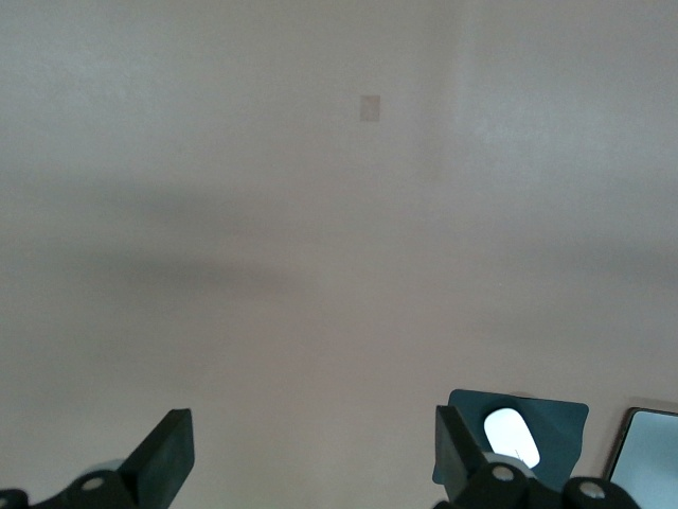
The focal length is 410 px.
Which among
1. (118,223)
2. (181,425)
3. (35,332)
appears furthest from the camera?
(35,332)

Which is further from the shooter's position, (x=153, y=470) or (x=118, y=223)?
(x=118, y=223)

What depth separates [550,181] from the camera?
0.509 metres

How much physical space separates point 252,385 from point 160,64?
42.8 centimetres

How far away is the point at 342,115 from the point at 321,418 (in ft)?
1.370

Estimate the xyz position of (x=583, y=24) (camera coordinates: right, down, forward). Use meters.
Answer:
(0.275, -0.267, 0.464)

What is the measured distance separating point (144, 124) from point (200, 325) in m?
0.264

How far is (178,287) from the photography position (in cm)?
54.3

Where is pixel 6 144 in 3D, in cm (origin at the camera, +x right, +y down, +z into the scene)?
(-40.9, -13.9, 49.6)

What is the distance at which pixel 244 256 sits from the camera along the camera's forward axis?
53.3 cm

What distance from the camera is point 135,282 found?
541 mm

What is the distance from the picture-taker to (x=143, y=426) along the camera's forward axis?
0.598 meters

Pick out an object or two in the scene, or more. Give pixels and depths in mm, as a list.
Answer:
- mouse [511,435]: 570 mm

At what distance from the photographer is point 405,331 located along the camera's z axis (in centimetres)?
56.0

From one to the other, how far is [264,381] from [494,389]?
1.073 feet

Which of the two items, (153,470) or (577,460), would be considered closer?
(153,470)

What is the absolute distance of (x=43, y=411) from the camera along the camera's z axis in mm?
591

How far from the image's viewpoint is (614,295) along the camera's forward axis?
0.547m
